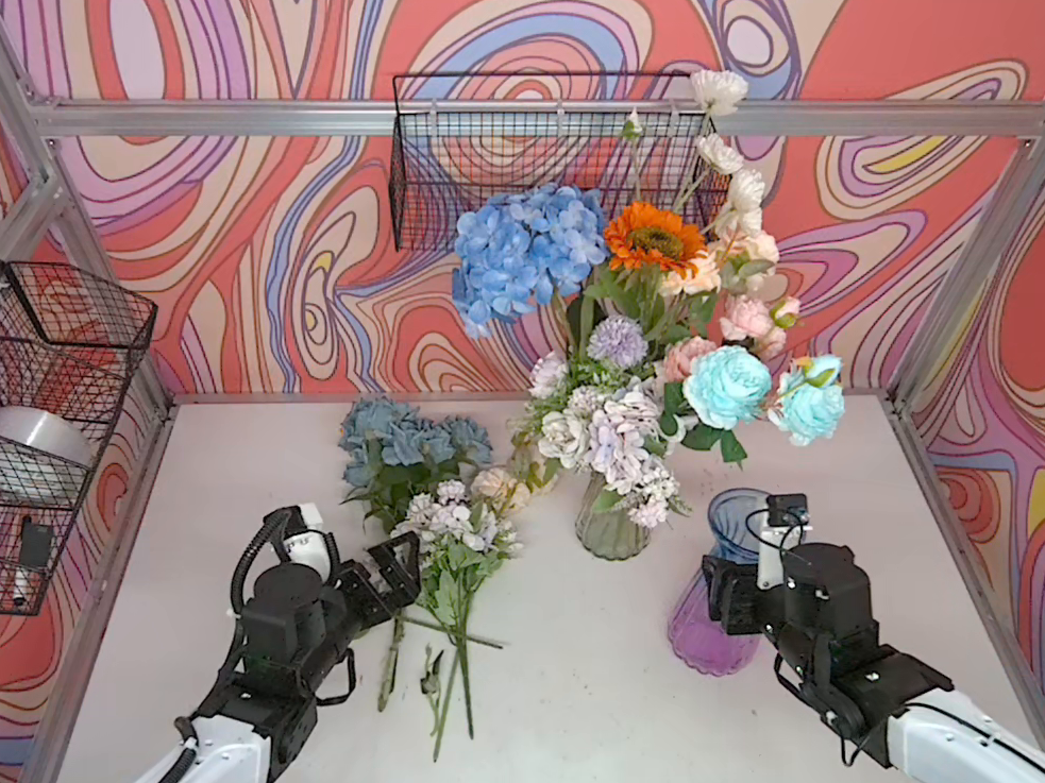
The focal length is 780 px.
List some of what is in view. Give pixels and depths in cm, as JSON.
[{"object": "orange artificial daisy flower", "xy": [642, 233], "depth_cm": 77.1}, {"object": "blue hydrangea stem", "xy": [521, 250], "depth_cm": 72.2}, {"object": "cream pink rose stem", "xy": [737, 260], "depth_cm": 85.3}, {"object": "white poppy flower stem", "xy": [718, 89], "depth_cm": 76.7}, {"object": "purple allium flower stem", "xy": [617, 340], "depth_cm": 82.2}, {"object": "small black device in basket", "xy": [35, 545], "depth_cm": 74.1}]
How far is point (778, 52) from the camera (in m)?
0.911
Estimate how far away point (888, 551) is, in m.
1.061
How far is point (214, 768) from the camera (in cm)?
54.9
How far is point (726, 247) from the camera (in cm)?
82.3
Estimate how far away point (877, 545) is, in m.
1.067
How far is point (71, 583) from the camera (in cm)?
102.1
